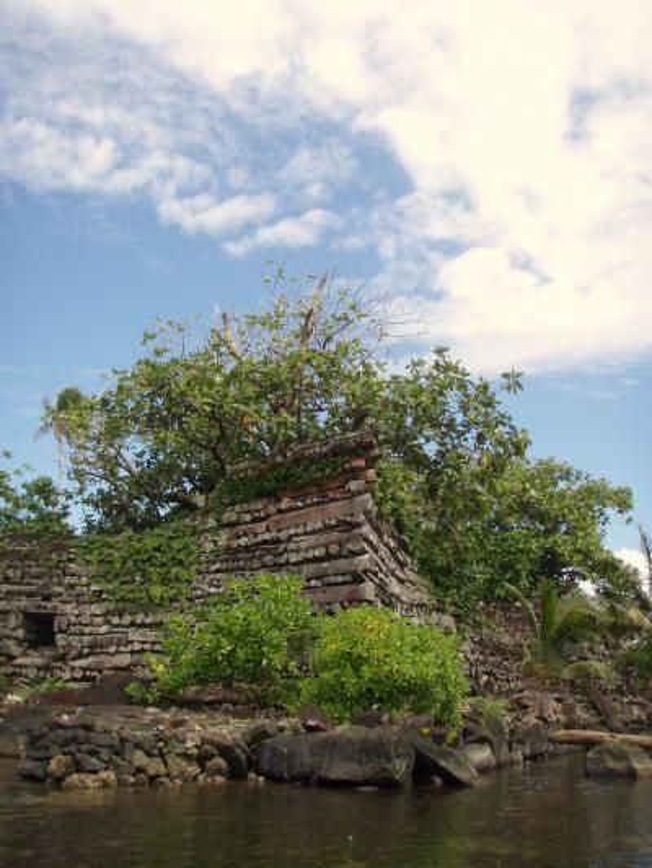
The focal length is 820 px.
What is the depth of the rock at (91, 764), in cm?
857.0
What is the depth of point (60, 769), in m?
8.45
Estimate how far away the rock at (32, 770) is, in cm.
860.2
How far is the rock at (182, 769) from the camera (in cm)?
884.4
